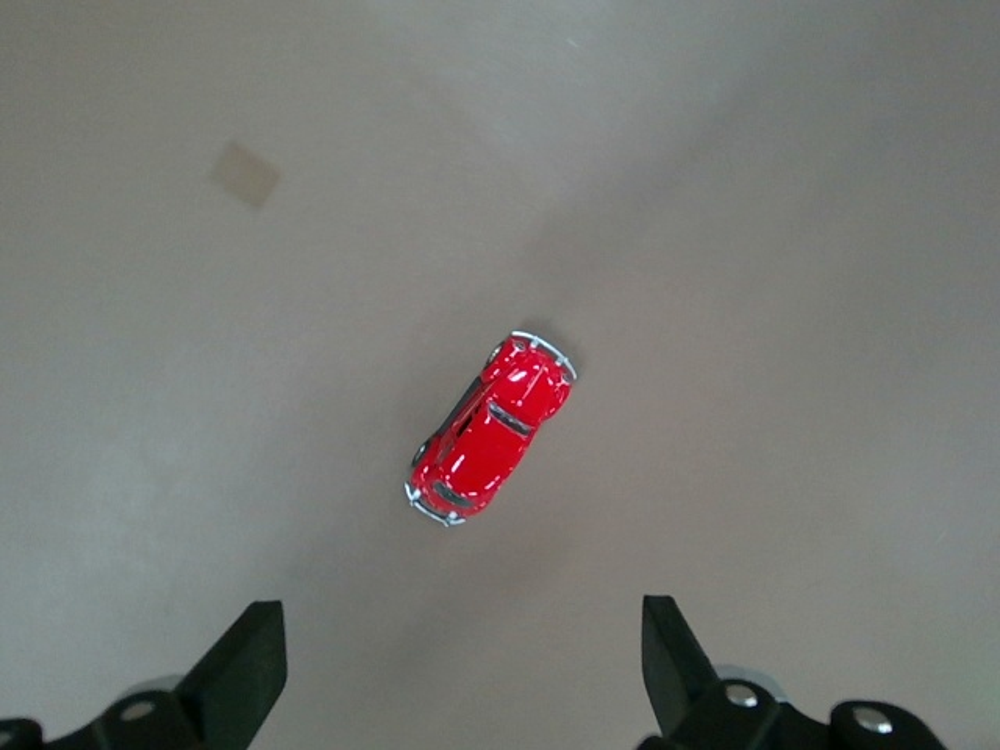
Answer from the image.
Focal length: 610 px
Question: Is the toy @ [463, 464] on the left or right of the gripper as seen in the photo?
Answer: Left

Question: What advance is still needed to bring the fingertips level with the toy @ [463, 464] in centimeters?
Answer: 15.4cm

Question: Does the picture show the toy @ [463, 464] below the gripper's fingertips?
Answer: No

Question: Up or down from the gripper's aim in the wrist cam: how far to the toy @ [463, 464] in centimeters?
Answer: 0.5cm up

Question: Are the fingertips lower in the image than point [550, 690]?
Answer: No

